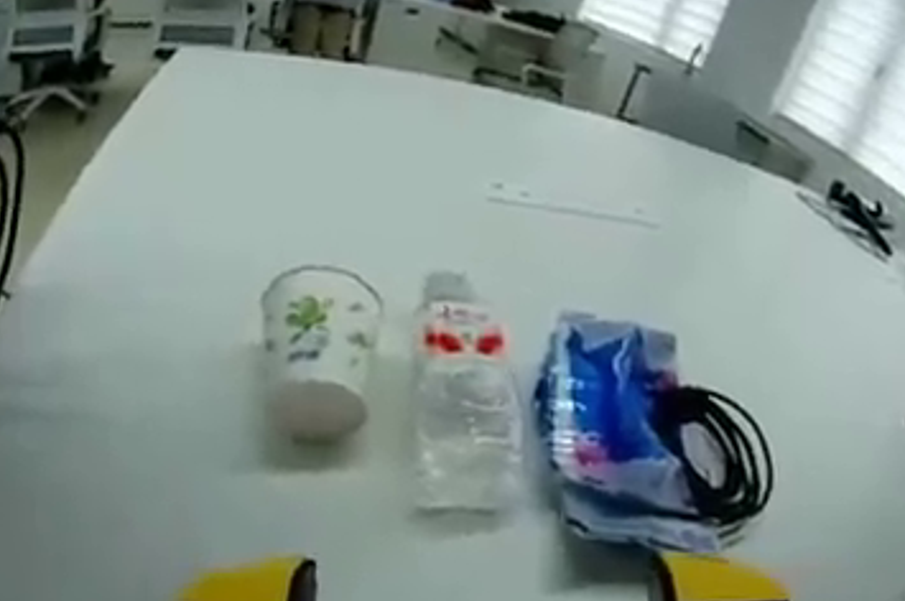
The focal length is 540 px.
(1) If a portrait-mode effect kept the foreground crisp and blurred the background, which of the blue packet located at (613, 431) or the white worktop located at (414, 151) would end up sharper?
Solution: The blue packet
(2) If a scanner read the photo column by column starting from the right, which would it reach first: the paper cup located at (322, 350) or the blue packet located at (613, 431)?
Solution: The blue packet
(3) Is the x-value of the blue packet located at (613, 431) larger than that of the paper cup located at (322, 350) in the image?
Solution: Yes
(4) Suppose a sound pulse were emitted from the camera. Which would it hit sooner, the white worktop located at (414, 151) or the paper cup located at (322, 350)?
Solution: The paper cup
